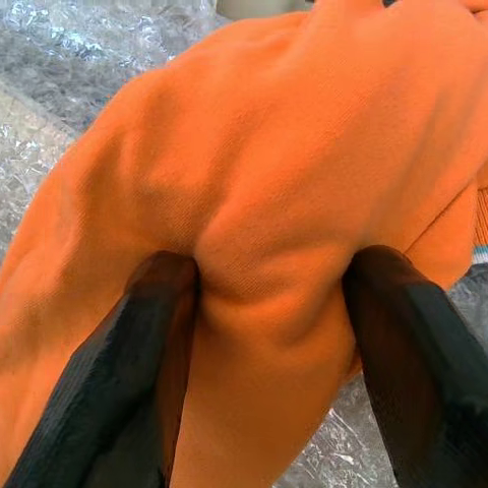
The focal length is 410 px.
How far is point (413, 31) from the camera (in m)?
0.090
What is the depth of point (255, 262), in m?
0.083
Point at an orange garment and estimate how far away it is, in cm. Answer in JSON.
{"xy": [304, 139], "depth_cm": 7.9}
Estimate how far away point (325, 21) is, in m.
0.092
